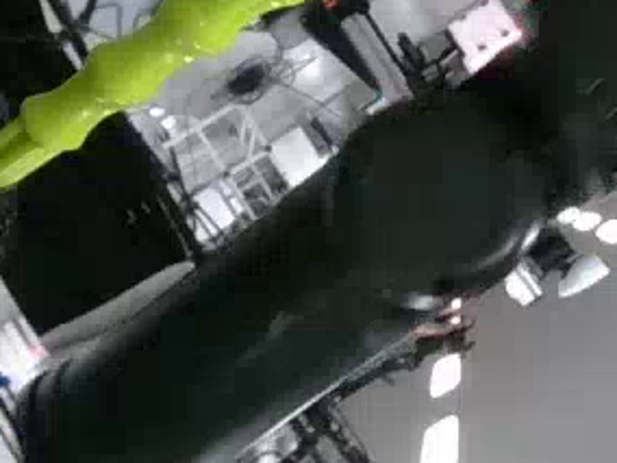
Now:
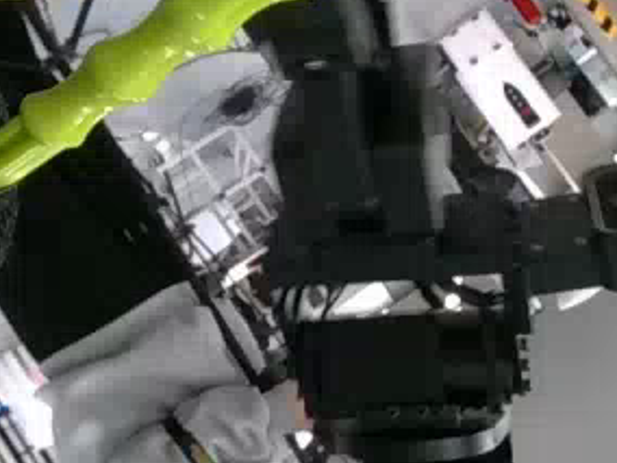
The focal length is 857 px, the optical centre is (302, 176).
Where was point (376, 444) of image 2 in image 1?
moved
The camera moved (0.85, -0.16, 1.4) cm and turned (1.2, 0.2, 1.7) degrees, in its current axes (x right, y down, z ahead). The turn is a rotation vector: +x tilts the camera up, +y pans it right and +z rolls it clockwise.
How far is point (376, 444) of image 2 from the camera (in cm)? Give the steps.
In image 1: it moved, so can't triangulate
Depth by eye ≈ 35.7 cm
